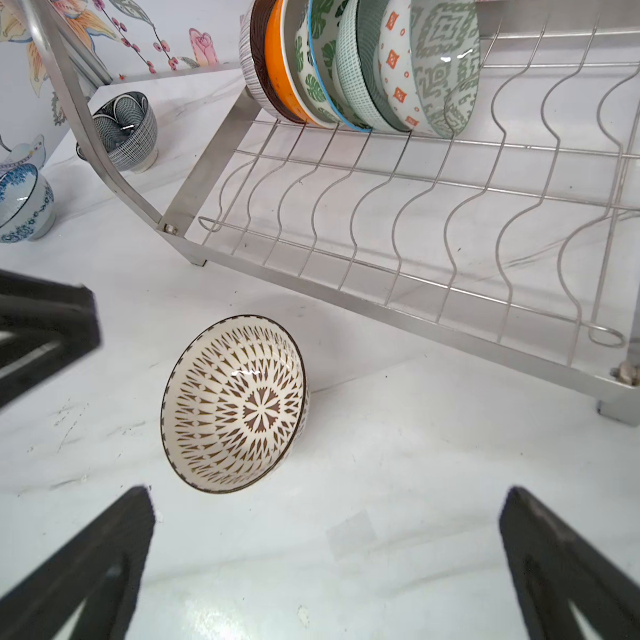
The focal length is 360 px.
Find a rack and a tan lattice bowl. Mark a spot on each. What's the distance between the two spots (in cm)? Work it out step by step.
Rack: pixel (491, 238), depth ≈ 28.8 cm
Tan lattice bowl: pixel (235, 401), depth ≈ 29.6 cm
Offset across the image ≈ 24.3 cm
Depth offset = 29.6 − 28.8 = 0.8 cm
Distance = √(offset across the image² + depth offset²) = √(24.3² + 0.8²) = 24.3 cm
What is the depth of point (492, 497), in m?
0.223
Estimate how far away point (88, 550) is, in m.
0.071
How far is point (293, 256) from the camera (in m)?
0.353
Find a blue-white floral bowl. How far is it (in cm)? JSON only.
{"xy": [7, 196], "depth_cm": 53.4}
